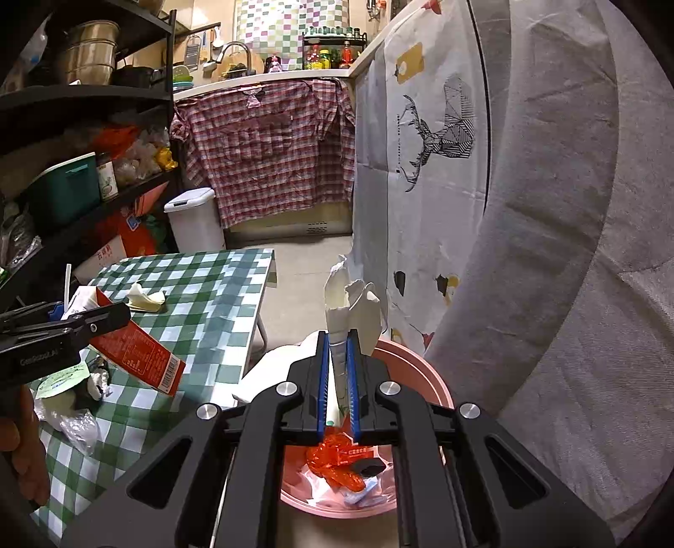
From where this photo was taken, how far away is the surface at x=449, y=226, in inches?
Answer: About 14 in
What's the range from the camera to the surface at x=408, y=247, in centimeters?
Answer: About 50 cm
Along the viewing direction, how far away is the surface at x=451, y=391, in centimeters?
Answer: About 28 cm
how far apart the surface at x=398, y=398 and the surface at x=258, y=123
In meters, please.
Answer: About 1.16 m
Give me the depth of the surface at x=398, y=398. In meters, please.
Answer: About 0.07 m
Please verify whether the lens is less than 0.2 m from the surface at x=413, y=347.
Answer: No
